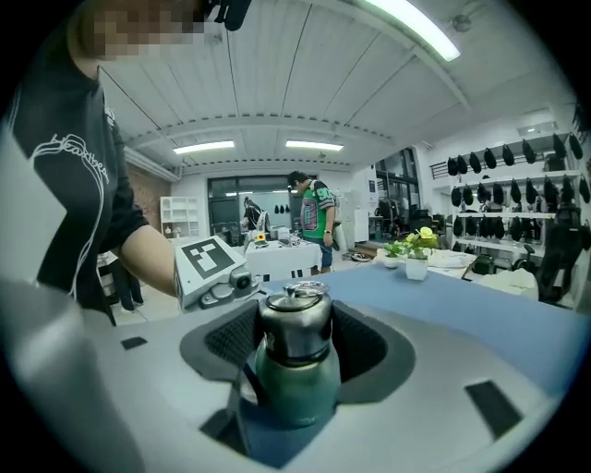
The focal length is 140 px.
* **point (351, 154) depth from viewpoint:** 3.52m
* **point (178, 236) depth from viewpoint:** 3.11m
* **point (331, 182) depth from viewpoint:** 4.21m
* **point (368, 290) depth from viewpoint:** 0.34m
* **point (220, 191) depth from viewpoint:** 3.86m
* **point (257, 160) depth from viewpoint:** 3.69m
